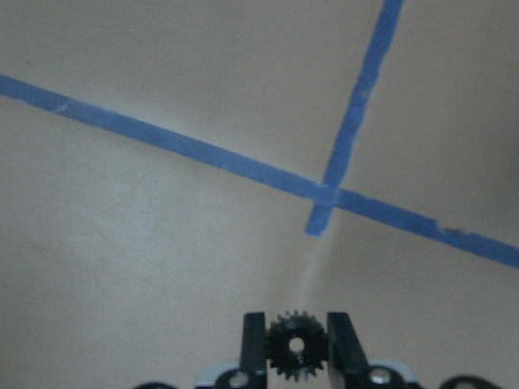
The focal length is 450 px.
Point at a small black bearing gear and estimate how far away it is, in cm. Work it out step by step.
Location: (297, 357)
Edges: (295, 311), (299, 378)
Apparent span = √((299 - 295)² + (378 - 311)²) = 67 px
Physical span ≈ 2.3 cm
Distance = focal length × physical span / apparent span = 450 × 2.3 / 67 = 15.4 cm
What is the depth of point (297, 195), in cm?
22.4
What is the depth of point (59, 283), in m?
0.234
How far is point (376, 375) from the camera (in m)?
0.113
